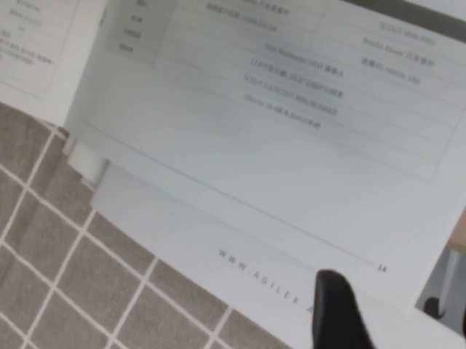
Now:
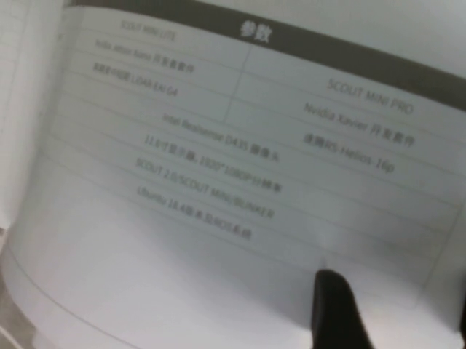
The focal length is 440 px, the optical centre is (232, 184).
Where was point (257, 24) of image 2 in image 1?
out of view
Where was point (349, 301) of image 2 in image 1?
on the gripper
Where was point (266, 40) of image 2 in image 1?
out of view
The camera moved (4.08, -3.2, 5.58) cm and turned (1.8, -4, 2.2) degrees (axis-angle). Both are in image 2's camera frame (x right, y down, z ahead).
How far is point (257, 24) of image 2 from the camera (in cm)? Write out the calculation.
Same point in image 1: out of view, so can't triangulate
Depth by eye: about 12.1 cm
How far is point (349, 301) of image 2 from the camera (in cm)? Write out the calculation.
Same point in image 1: it moves with the camera, so can't triangulate
Depth by eye: about 9.8 cm
